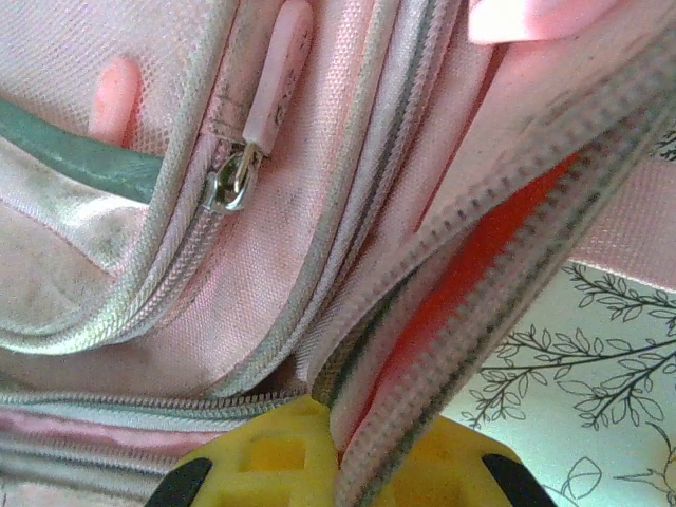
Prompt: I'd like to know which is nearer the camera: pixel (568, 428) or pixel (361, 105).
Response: Pixel (361, 105).

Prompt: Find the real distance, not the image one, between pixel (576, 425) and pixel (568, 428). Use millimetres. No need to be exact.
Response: 2 millimeters.

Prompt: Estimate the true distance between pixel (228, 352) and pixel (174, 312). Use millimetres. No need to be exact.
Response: 15 millimeters.

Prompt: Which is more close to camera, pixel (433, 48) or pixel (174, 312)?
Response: Pixel (433, 48).

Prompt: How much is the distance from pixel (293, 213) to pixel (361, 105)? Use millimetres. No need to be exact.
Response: 24 millimeters.

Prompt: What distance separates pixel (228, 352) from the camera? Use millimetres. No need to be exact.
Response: 90 millimeters.

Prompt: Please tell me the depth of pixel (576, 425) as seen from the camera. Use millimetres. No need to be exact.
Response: 95 millimeters.

